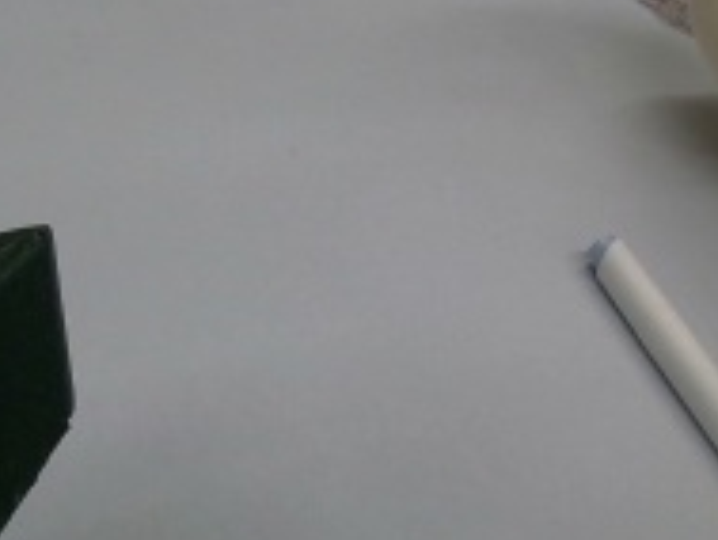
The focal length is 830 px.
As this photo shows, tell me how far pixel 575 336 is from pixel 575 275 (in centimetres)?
2.4

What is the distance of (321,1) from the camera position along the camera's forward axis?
0.31 meters

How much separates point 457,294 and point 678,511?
7.8 centimetres

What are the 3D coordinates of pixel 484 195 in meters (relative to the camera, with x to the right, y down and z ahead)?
(0.040, -0.023, 0.258)

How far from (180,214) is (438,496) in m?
0.10

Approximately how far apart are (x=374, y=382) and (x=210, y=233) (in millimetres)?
59

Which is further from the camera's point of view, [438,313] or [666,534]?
[438,313]

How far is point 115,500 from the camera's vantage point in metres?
0.17

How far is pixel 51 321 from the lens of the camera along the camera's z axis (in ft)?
0.28

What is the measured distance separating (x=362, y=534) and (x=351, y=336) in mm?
52

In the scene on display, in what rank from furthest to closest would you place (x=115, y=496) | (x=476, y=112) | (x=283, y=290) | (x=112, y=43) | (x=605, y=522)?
1. (x=476, y=112)
2. (x=112, y=43)
3. (x=283, y=290)
4. (x=605, y=522)
5. (x=115, y=496)

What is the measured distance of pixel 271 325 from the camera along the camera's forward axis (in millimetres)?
204

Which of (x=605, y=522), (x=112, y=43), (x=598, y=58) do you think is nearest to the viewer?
(x=605, y=522)

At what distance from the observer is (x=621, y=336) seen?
0.23m

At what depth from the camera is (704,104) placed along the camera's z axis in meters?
0.33

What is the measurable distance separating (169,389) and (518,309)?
0.323 ft

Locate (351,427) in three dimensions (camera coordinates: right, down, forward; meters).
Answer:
(-0.001, 0.036, 0.191)

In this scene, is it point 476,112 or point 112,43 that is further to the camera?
point 476,112

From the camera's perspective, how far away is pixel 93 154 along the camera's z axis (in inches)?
8.92

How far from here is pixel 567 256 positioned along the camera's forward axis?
0.25m

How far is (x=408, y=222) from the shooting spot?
0.24m

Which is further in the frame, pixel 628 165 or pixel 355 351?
pixel 628 165

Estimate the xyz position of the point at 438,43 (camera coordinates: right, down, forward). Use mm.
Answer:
(31, -85, 308)
